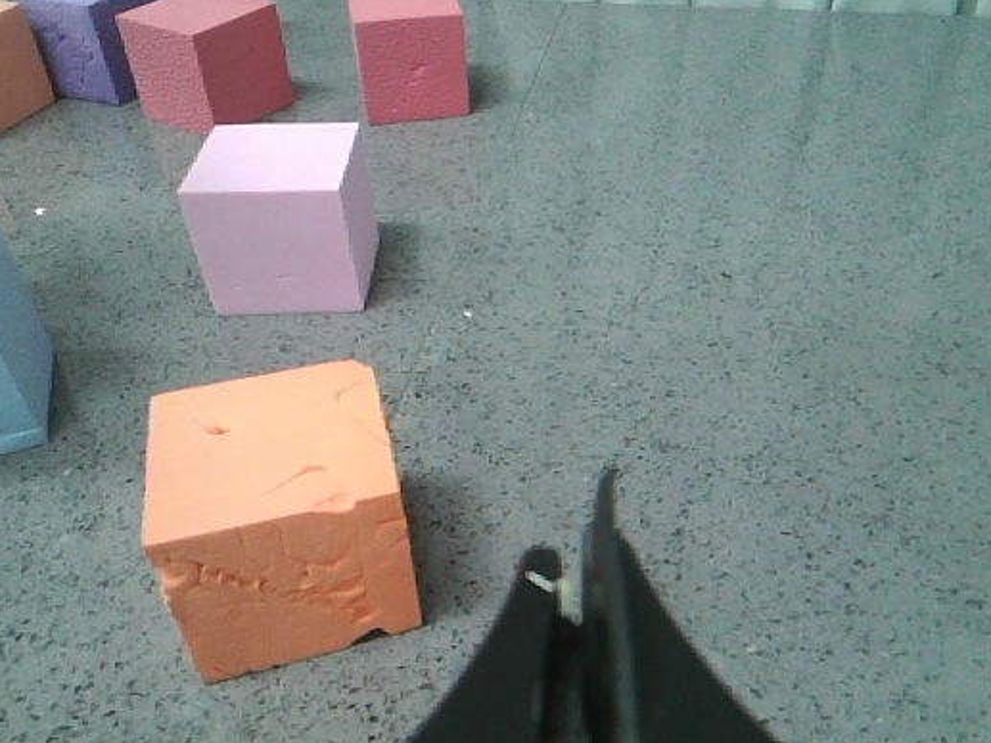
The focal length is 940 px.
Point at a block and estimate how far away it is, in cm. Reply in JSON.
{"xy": [275, 535], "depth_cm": 24.1}
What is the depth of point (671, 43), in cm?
64.9
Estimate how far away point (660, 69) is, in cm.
61.3
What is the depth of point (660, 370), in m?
0.374
